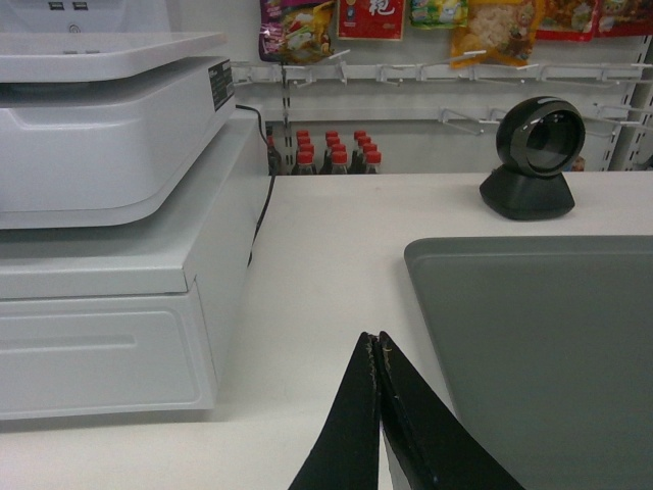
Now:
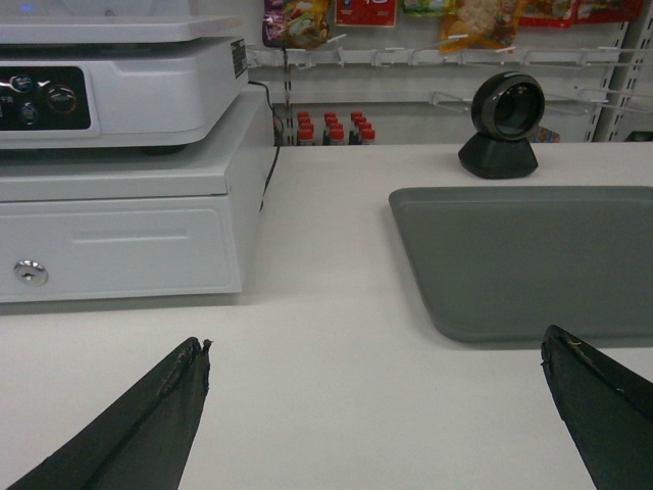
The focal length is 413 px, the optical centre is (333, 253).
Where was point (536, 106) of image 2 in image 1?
[574, 136]
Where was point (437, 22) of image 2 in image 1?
[447, 35]
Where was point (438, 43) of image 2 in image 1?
[449, 58]
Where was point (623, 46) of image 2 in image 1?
[646, 61]
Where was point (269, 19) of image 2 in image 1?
[266, 32]
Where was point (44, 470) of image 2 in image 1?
on the gripper
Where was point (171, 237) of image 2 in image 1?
[112, 346]
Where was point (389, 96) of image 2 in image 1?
[395, 113]
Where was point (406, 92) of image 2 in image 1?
[413, 109]
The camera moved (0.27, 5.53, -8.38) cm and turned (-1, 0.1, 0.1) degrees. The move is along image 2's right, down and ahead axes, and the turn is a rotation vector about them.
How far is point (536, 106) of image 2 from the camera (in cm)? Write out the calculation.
In image 1: (574, 136)
Lens distortion: small
Without the rotation = (574, 136) rotated by (1, -0.1, -0.1) degrees = (574, 128)
Shift in x = 574 - 536 = 38 px
Pixels from centre = 574 - 333 = 241 px
Depth = (focal length * move right - pixels from centre * move ahead) / shift = (413 * 0.27 - 241 * (-8.38)) / 38 = (111.51 - (-2019.58)) / 38 = 2131.09 / 38 = 56.1 cm
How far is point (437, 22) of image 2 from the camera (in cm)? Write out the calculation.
In image 1: (447, 35)
Lens distortion: small
Without the rotation = (447, 35) rotated by (1, -0.1, -0.1) degrees = (447, 26)
Shift in x = 447 - 437 = 10 px
Pixels from centre = 447 - 333 = 114 px
Depth = (focal length * move right - pixels from centre * move ahead) / shift = (413 * 0.27 - 114 * (-8.38)) / 10 = (111.51 - (-955.32)) / 10 = 1066.83 / 10 = 106.7 cm
